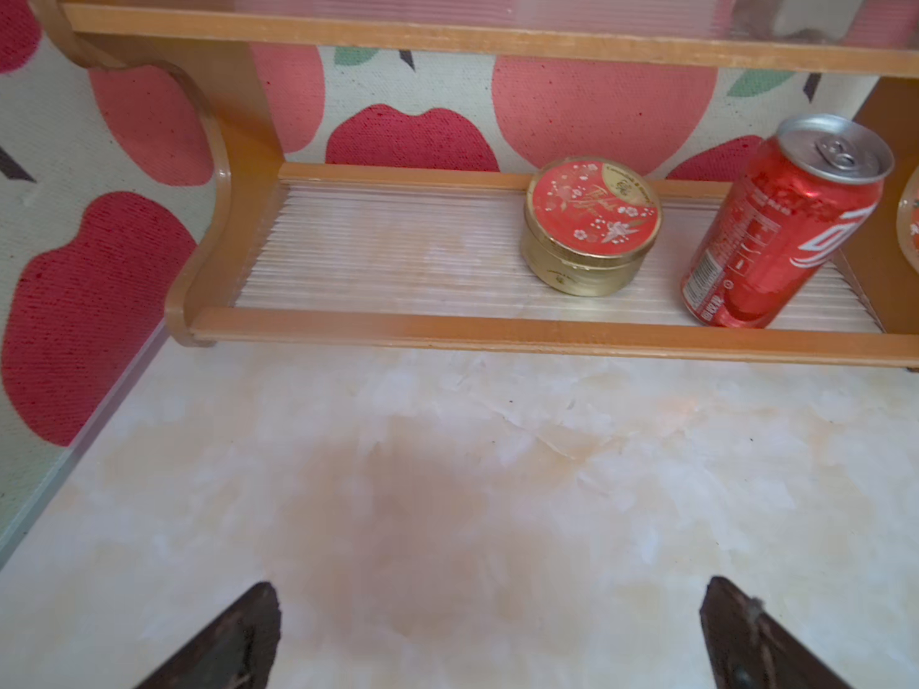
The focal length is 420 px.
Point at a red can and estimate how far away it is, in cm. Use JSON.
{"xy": [807, 192], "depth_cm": 20.3}
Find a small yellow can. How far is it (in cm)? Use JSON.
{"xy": [592, 207], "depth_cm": 29.6}
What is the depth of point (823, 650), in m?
0.18
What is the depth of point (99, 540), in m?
0.20
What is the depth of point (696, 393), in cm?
26.4
